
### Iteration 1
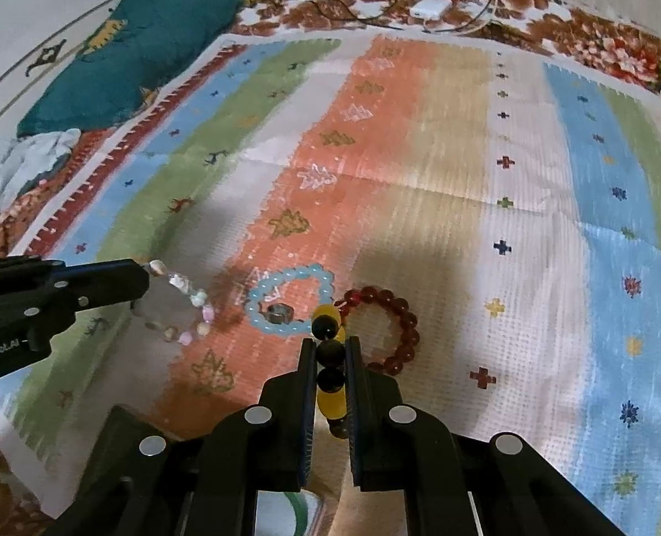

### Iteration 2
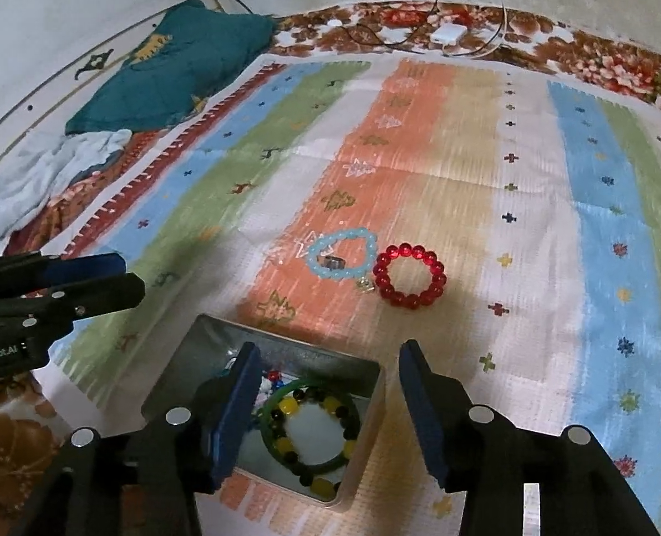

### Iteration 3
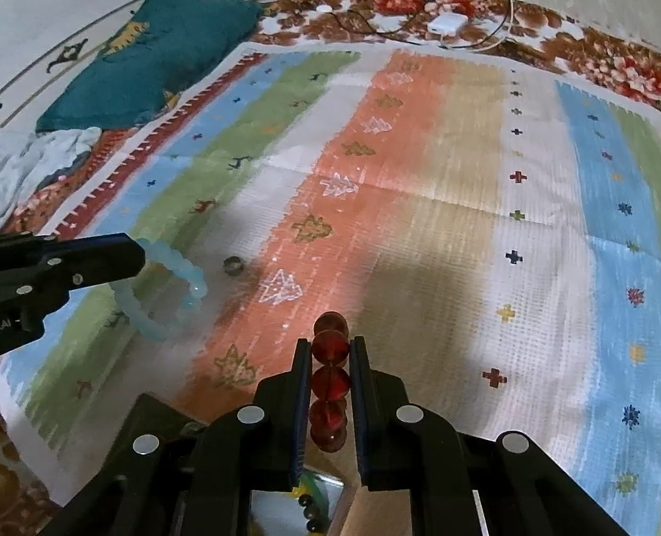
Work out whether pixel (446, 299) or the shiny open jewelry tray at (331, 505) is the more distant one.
pixel (446, 299)
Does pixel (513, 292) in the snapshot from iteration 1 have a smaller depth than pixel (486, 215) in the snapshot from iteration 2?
yes
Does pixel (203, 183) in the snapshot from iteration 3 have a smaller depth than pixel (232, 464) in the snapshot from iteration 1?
no
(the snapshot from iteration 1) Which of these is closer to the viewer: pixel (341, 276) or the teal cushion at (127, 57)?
pixel (341, 276)
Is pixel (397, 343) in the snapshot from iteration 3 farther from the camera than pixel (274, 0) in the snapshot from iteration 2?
no
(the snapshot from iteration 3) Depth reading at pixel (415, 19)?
~26.0 inches
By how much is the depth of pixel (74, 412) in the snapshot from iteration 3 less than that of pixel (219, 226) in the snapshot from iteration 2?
6.4 inches
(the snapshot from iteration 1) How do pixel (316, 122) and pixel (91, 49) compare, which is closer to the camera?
pixel (316, 122)
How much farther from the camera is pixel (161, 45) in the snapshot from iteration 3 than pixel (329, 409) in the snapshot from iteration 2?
14.7 inches
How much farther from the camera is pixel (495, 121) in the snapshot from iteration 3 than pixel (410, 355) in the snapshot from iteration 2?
11.8 inches
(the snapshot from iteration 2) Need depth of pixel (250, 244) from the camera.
~14.5 inches
